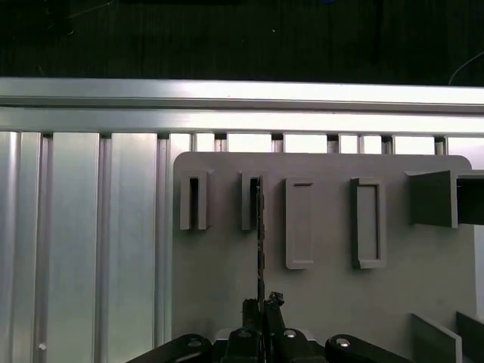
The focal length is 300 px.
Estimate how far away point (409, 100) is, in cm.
21.4
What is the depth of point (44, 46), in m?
1.004
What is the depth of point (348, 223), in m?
0.202
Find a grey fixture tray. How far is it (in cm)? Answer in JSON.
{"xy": [358, 271], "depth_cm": 20.1}
